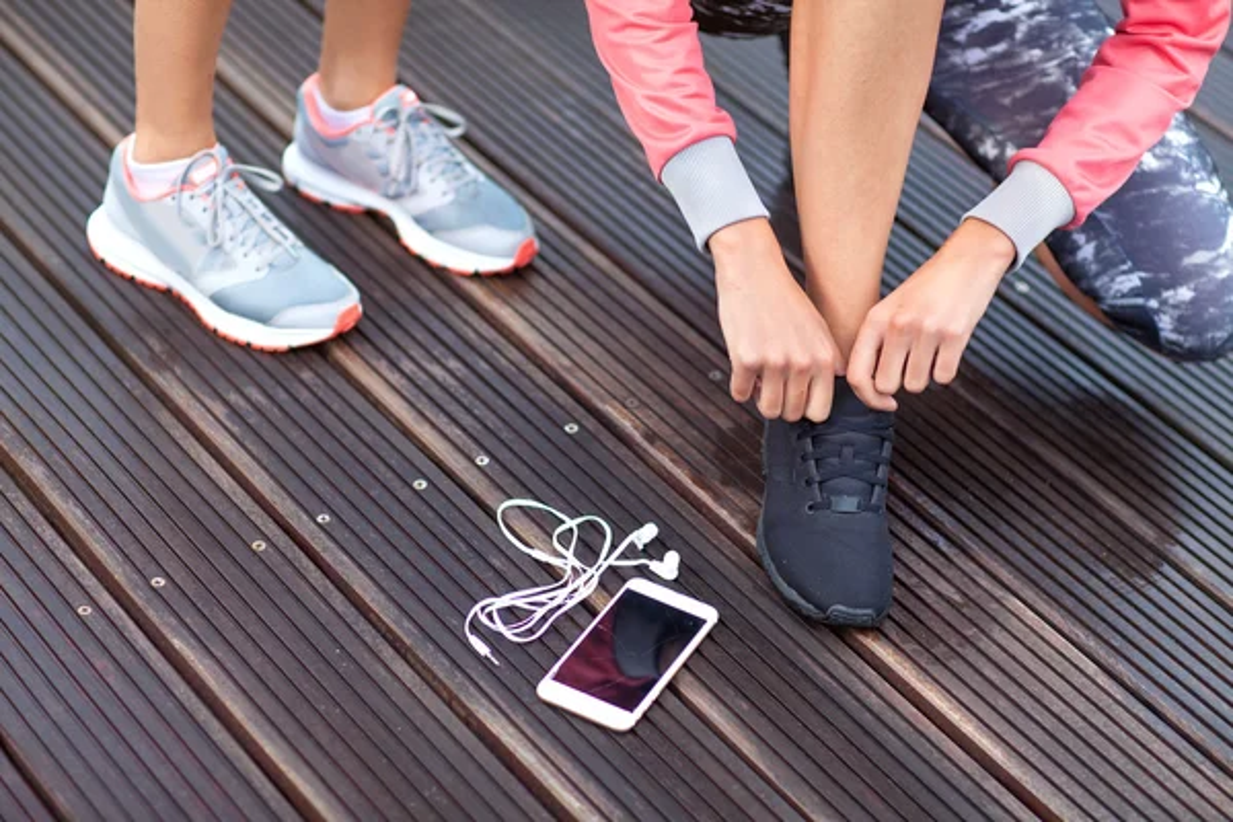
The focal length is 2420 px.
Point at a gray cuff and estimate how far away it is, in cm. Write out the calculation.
Pixel: (712, 188)
Edges: (689, 146), (732, 222)
Size in the image = sqrt((732 - 689)^2 + (222 - 146)^2) = 87 px
True size: about 6.8 cm
Depth = focal length * true size / size in the image = 2420 * 6.8 / 87 = 189.1 cm
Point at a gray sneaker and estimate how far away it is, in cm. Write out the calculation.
Pixel: (222, 253)
Edges: (105, 190), (350, 327)
Size in the image = sqrt((350 - 105)^2 + (327 - 190)^2) = 281 px
True size: about 24.9 cm
Depth = focal length * true size / size in the image = 2420 * 24.9 / 281 = 214.4 cm
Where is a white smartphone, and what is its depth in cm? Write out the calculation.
Pixel: (627, 654)
Edges: (566, 710), (697, 601)
Size in the image = sqrt((697 - 566)^2 + (710 - 601)^2) = 170 px
True size: about 13.4 cm
Depth = focal length * true size / size in the image = 2420 * 13.4 / 170 = 190.8 cm
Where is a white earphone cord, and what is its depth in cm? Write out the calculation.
Pixel: (564, 588)
Edges: (465, 631), (652, 522)
Size in the image = sqrt((652 - 465)^2 + (631 - 522)^2) = 216 px
True size: about 17.3 cm
Depth = focal length * true size / size in the image = 2420 * 17.3 / 216 = 193.8 cm
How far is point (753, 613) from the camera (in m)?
1.953
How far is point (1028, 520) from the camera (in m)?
2.068
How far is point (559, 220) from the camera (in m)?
2.347
